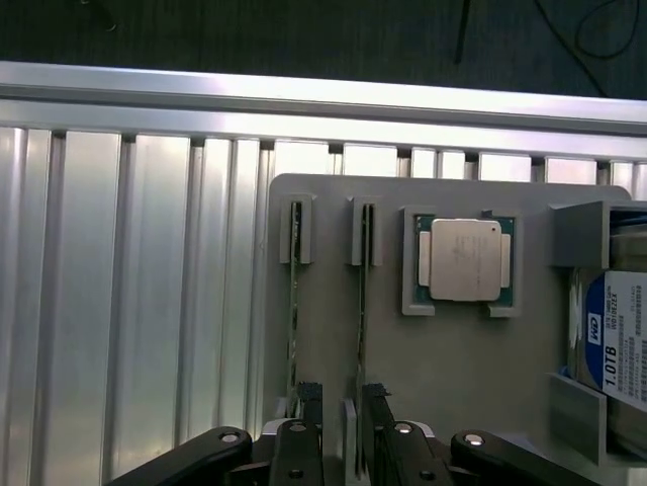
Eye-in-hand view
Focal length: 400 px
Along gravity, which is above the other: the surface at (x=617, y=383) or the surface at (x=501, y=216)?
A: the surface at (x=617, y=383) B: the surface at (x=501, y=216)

A: the surface at (x=617, y=383)

